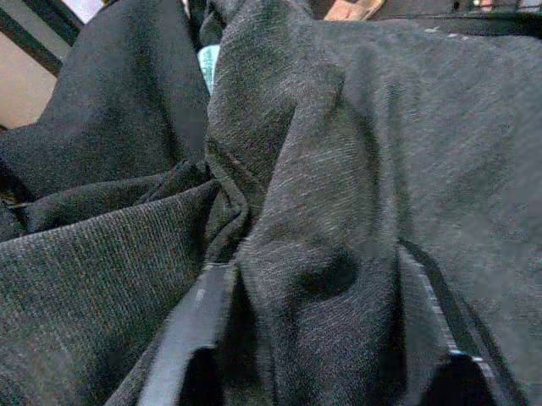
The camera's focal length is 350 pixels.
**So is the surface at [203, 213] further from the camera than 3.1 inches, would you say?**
Yes

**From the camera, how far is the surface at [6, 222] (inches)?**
Around 4 inches

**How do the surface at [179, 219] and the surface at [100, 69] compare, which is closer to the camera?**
The surface at [179, 219]

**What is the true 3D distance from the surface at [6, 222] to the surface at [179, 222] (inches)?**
Around 2 inches

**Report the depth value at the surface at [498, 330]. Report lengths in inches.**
Around 4 inches

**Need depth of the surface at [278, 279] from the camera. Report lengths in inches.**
Around 3 inches

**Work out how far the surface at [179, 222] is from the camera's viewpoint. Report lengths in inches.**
Around 4 inches

